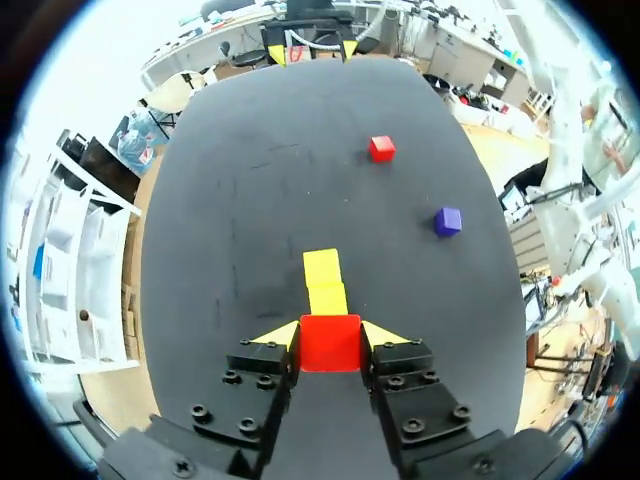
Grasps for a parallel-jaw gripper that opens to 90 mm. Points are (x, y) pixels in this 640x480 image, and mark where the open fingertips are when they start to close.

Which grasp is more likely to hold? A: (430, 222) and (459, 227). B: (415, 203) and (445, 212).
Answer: A

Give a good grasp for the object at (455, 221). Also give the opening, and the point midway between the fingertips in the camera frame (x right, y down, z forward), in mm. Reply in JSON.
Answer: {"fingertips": [[435, 201], [452, 250]], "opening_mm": 80, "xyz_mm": [170, -29, 279]}

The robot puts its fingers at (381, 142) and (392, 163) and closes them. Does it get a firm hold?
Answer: Yes

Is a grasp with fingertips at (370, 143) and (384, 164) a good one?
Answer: Yes

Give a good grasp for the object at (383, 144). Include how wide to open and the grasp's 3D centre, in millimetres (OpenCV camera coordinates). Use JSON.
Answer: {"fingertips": [[368, 142], [397, 160]], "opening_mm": 59, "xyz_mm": [88, -155, 317]}

